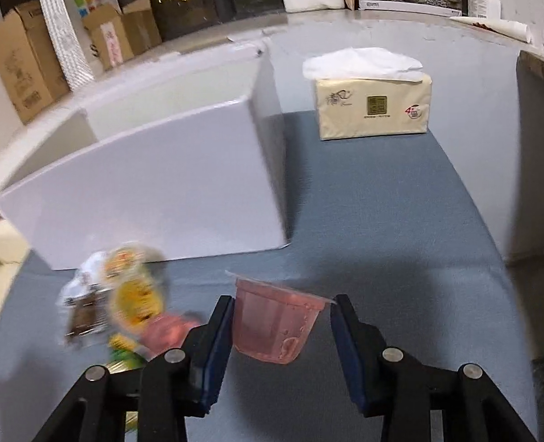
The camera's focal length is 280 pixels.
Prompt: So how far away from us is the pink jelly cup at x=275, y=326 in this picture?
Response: 10.3 cm, roughly.

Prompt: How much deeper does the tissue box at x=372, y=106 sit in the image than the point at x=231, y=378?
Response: It's 12.1 cm farther away.

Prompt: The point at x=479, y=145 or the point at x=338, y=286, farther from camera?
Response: Farther: the point at x=479, y=145

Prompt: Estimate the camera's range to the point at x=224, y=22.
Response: I'd estimate 75.2 cm.

